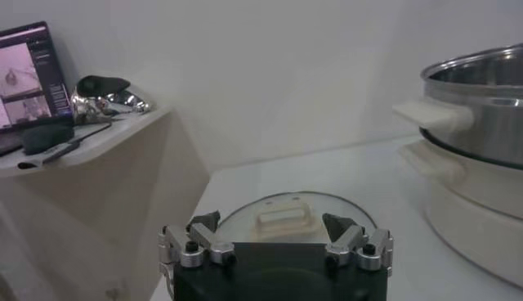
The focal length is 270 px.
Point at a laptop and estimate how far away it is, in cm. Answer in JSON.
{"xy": [35, 105], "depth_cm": 70.3}
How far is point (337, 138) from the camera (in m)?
0.710
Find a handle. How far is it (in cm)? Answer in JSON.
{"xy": [433, 164], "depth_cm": 30.4}
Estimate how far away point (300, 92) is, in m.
0.677
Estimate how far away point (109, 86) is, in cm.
63.7
